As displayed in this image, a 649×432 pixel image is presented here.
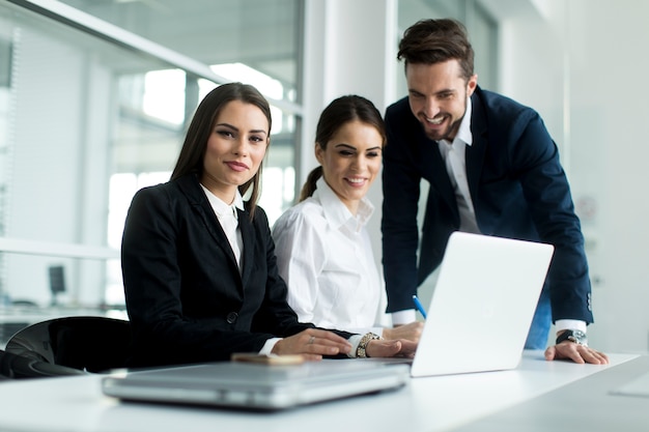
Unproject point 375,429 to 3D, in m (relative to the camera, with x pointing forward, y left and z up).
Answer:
(0.63, -0.04, -0.18)

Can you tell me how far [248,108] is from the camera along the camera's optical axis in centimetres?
186

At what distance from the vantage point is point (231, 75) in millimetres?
3412

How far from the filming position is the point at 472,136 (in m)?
2.24

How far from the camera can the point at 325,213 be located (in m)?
2.27

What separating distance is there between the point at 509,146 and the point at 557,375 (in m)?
1.04

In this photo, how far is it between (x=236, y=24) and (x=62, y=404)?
2.91 metres

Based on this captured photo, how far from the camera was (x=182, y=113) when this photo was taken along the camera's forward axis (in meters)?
3.14

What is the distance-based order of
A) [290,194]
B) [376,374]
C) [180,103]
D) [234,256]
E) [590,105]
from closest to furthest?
1. [376,374]
2. [234,256]
3. [180,103]
4. [290,194]
5. [590,105]

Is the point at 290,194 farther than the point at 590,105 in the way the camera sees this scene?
No

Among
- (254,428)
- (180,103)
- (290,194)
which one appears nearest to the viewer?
(254,428)

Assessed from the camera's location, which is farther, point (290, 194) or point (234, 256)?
point (290, 194)

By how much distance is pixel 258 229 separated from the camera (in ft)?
6.22

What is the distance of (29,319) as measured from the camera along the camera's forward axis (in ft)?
7.79

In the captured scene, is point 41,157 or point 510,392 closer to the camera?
point 510,392

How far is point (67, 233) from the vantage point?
253cm

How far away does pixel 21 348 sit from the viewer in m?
1.43

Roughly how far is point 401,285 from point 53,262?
3.66ft

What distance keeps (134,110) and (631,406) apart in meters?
2.34

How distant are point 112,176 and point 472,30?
3.38m

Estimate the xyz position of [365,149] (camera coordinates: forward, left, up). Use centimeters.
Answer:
(231, -12, 20)

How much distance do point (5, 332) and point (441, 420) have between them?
74.6 inches

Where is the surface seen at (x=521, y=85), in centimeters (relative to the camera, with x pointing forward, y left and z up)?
(539, -139, 92)
